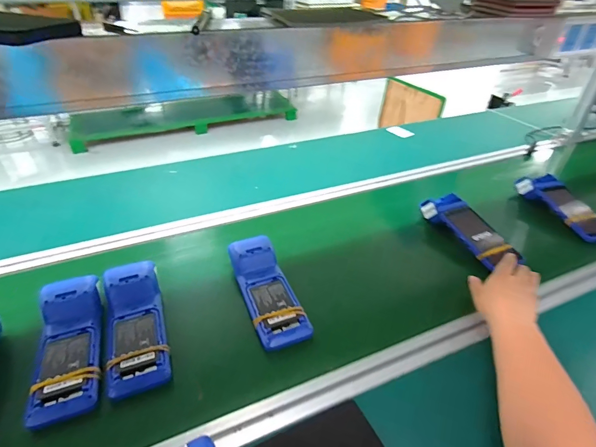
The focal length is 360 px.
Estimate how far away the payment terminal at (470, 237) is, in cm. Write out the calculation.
Edge pixels: (441, 196), (522, 261)
Actual size ≈ 21.5 cm
Apparent size = √((522 − 441)² + (261 − 196)²) = 104 px
Distance from the camera = focal length × actual size ÷ apparent size = 360 × 21.5 ÷ 104 = 74.4 cm
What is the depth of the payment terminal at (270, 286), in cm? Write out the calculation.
Edge pixels: (240, 240), (292, 345)
Actual size ≈ 19.8 cm
Apparent size = √((292 − 240)² + (345 − 240)²) = 117 px
Distance from the camera = focal length × actual size ÷ apparent size = 360 × 19.8 ÷ 117 = 60.9 cm
